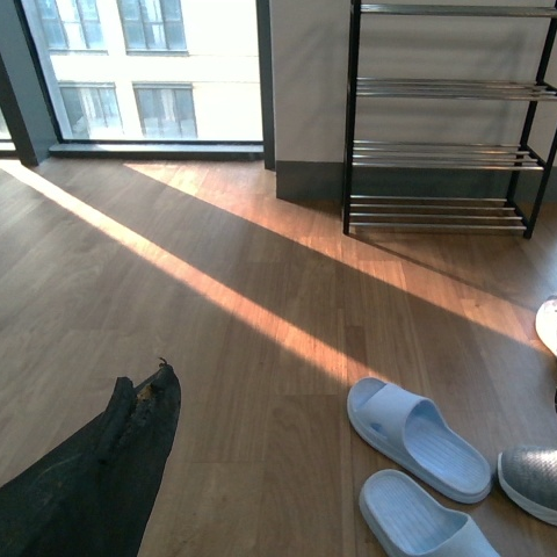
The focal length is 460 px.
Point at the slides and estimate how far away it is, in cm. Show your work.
Pixel: (416, 435)
Edges: (350, 389), (489, 482)
Size in pixels = sqrt((489 - 350)^2 + (482 - 389)^2) = 167 px
True size: about 23.4 cm
Distance = focal length * true size / size in pixels = 460 * 23.4 / 167 = 64.5 cm
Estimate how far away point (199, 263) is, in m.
1.087
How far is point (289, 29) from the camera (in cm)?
116.4
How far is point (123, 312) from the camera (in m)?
0.926
